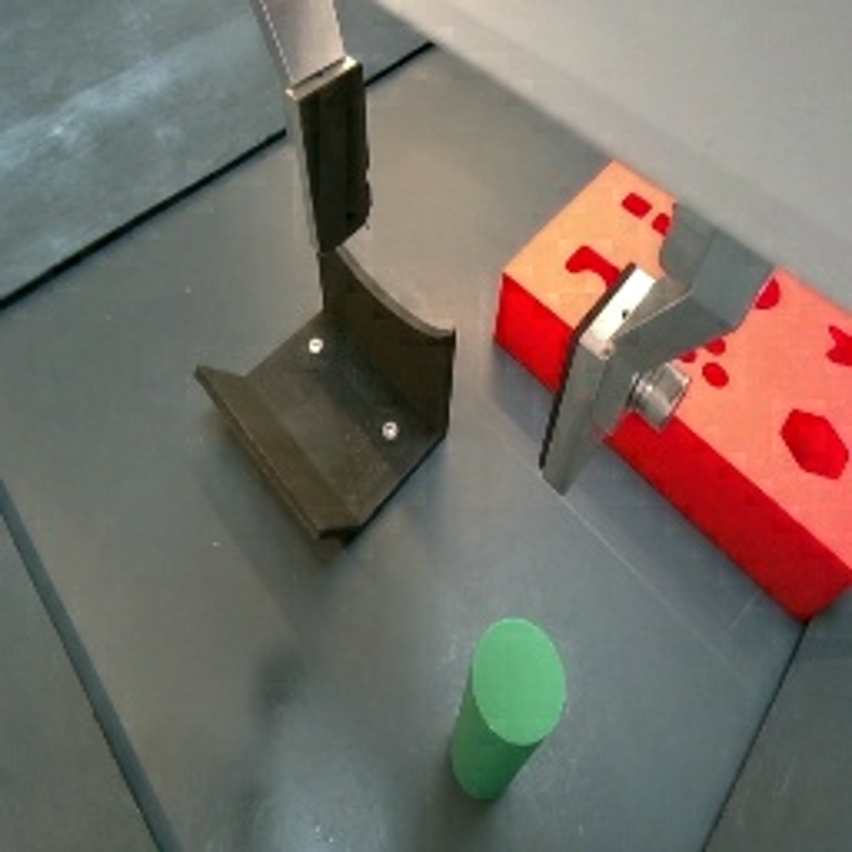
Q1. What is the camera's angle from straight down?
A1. roughly 36 deg

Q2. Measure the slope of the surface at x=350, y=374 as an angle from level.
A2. roughly 2 deg

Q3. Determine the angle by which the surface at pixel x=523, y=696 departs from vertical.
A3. roughly 90 deg

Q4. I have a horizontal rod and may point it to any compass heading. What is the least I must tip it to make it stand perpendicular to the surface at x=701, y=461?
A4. roughly 0 deg

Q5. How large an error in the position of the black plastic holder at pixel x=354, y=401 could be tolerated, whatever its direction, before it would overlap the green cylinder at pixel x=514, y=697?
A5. roughly 96 mm

